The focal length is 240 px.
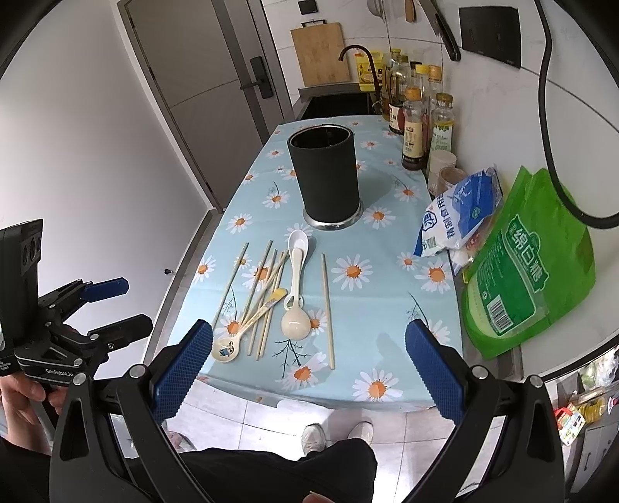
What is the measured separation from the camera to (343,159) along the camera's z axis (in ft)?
1.118

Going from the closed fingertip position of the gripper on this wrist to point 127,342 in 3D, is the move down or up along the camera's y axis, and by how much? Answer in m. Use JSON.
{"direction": "down", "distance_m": 0.024}

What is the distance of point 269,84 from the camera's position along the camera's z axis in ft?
3.626

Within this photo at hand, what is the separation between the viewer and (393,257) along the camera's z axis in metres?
0.373

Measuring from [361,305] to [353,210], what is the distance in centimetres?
18.2

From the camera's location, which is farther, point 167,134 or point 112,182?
point 167,134

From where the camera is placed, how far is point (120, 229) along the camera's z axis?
1130 millimetres

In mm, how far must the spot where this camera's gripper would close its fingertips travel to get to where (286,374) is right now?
207

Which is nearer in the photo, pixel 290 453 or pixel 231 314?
pixel 231 314

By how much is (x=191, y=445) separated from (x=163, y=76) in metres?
2.272

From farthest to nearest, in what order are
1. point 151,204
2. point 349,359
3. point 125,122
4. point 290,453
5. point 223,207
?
point 223,207 > point 151,204 > point 125,122 > point 290,453 > point 349,359

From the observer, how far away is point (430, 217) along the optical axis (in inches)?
14.42

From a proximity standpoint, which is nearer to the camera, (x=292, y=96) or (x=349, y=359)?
(x=349, y=359)

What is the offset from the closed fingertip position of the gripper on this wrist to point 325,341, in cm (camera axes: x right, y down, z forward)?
(2.4, 8.0, 18.5)

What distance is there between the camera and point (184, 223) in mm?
1732

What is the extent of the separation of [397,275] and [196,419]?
1.329 metres

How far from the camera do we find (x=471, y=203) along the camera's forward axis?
0.271m

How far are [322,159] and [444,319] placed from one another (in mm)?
292

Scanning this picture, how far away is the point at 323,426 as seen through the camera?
916 mm

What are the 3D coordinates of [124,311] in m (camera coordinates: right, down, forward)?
(-1.160, 0.346, 1.155)

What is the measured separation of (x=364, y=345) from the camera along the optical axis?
0.298 m

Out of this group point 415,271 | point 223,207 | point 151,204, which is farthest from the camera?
point 223,207

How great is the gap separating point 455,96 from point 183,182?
1889mm

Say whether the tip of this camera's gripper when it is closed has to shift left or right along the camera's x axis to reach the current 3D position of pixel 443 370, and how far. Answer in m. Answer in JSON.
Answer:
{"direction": "right", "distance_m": 0.050}

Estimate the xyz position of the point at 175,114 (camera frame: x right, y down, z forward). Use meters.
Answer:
(-0.942, -1.014, 1.277)

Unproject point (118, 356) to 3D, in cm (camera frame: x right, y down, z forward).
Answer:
(-117.4, 62.2, 103.6)

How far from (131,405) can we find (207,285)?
0.395m
